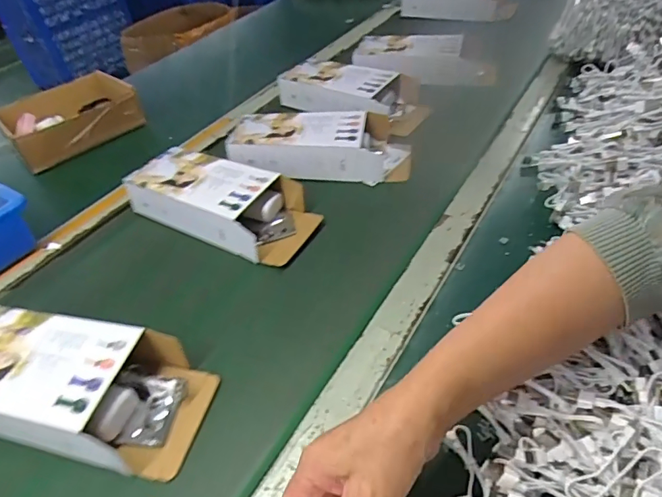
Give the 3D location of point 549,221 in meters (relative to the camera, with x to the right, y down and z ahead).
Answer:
(0.245, -0.030, 0.524)

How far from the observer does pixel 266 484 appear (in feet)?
1.190

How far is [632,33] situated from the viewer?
2.343ft

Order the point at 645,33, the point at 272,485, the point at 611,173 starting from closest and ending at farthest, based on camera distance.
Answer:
the point at 272,485
the point at 611,173
the point at 645,33

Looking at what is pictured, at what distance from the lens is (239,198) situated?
0.554m

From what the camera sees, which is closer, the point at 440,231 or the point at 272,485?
the point at 272,485

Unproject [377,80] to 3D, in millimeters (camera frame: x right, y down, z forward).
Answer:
(75, -276, 753)

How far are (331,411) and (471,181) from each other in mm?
349

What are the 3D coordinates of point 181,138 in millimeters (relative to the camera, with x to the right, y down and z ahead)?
(-625, -462, 1916)

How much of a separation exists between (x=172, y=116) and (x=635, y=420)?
5.992 feet

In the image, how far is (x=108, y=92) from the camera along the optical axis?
0.895m

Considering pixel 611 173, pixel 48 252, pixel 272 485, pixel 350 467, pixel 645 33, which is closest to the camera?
pixel 350 467

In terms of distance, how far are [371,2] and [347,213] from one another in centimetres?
97.3

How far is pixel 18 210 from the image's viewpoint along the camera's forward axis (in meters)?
0.540

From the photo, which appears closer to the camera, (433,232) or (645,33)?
(433,232)

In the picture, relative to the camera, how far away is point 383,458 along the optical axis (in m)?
0.266

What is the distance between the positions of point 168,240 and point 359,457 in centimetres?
41.6

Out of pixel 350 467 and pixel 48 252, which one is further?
pixel 48 252

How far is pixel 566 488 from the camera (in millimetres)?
310

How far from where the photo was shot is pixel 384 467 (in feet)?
0.873

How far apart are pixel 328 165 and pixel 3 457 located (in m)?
0.478

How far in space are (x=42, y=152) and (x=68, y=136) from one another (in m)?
0.048

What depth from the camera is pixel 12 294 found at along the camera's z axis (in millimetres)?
551
